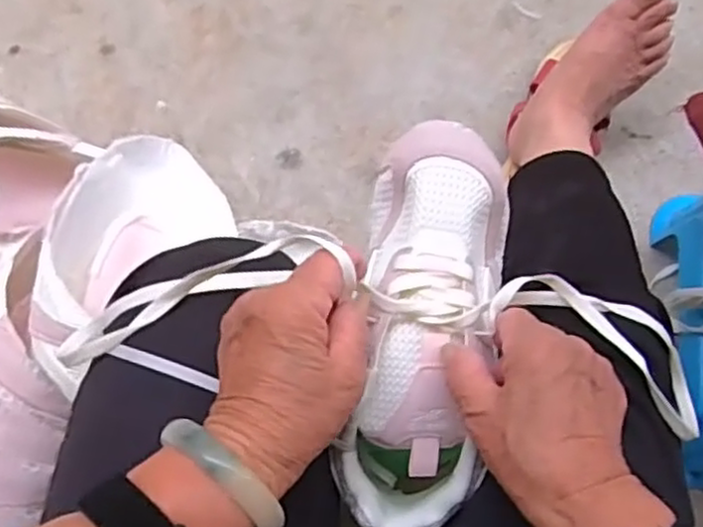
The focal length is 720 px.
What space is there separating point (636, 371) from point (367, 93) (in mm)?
521

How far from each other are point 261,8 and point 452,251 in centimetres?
54.5

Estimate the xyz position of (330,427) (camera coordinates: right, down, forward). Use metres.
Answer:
(-0.008, 0.074, 0.319)

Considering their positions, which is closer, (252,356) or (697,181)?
(252,356)

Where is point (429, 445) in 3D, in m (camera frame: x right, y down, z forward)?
(0.045, 0.102, 0.389)

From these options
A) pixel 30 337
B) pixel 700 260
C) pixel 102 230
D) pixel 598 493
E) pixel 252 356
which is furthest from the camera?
pixel 700 260

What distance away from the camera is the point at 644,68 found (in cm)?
69.7

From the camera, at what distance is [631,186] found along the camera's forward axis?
778 millimetres

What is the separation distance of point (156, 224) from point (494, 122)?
37.8 centimetres

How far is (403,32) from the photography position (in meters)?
0.83

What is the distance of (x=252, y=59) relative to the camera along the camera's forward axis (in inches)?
32.65

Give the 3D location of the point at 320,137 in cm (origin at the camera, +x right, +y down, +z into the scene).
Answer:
(-2.9, -13.4, 81.1)

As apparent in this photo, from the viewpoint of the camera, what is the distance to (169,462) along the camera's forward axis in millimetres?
297

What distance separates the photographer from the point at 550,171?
0.59 meters

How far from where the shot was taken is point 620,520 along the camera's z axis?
0.28 metres

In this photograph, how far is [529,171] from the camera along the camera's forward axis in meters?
0.62

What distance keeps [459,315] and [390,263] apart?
0.05m

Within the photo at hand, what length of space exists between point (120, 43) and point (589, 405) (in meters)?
0.70

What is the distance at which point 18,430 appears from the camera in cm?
48.8

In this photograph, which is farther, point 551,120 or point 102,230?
point 551,120

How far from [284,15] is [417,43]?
15.1 centimetres

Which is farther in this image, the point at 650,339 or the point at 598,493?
the point at 650,339

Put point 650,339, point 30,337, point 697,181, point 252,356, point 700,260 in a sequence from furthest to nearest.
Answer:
1. point 697,181
2. point 700,260
3. point 30,337
4. point 650,339
5. point 252,356
